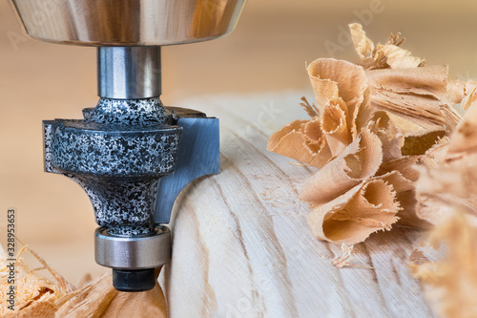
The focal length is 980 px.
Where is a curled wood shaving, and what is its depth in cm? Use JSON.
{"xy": [360, 210], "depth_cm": 11.5}
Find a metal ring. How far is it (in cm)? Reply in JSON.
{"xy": [133, 249], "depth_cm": 13.3}
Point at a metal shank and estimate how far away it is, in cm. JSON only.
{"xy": [129, 73], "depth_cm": 12.8}
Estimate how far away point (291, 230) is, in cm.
11.9
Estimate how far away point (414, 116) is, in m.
0.130
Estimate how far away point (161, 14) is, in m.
0.117
